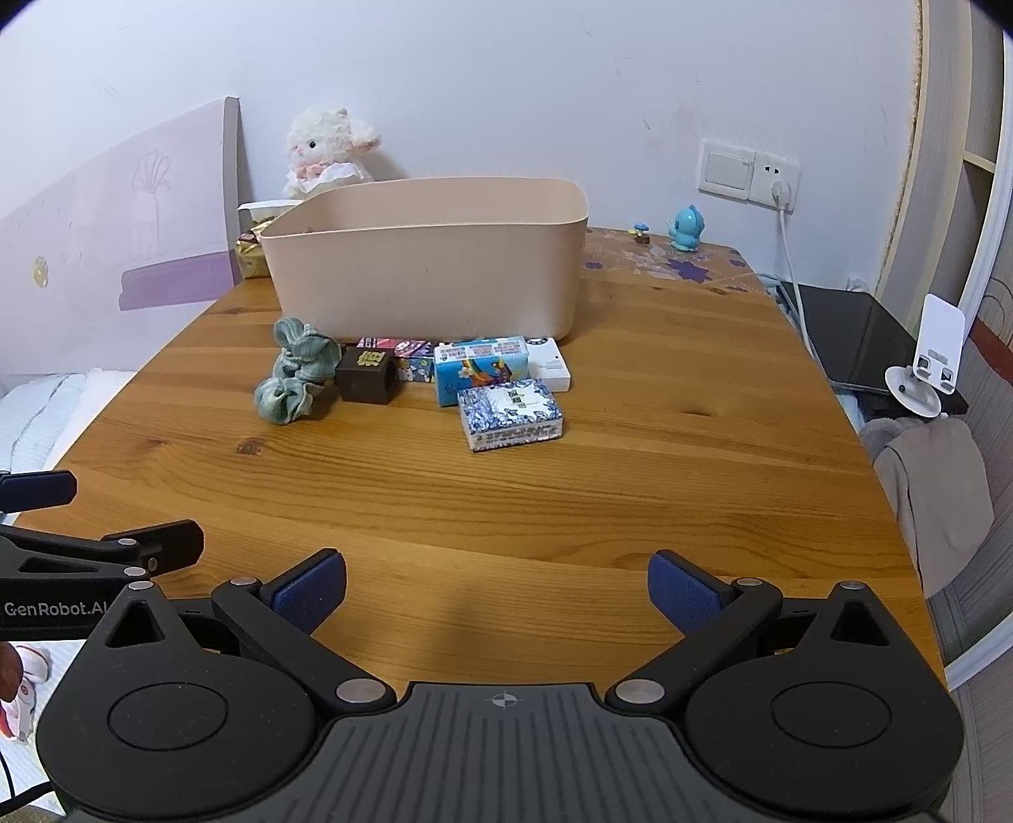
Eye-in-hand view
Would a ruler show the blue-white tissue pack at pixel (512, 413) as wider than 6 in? No.
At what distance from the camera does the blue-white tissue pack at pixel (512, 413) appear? 31.7 cm.
